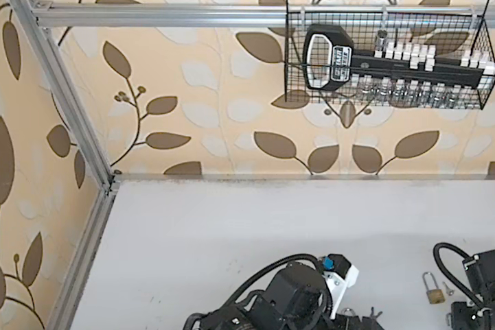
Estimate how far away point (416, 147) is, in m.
1.20
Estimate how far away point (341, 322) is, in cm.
68.8
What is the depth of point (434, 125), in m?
1.16
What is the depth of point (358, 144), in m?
1.19
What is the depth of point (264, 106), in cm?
111.6
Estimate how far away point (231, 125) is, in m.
1.15
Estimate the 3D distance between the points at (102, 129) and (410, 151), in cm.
72.3
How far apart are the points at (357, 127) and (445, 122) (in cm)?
20.0
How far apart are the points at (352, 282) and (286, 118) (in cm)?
52.8
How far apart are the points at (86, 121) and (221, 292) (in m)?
0.67
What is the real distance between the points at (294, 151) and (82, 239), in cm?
53.7
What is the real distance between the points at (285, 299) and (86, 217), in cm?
81.4
